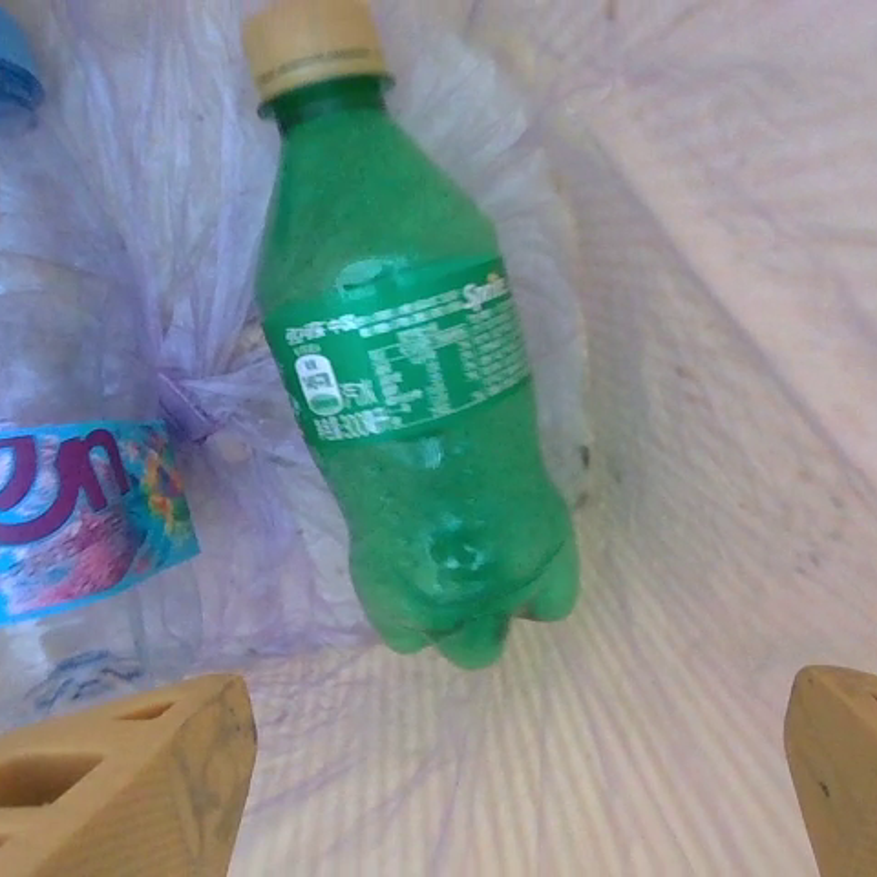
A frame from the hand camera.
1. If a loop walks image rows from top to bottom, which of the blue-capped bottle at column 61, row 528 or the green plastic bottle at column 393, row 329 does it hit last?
the blue-capped bottle
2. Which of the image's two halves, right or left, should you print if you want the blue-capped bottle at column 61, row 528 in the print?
left
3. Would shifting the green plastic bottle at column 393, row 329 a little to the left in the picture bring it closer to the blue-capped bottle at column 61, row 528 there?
yes
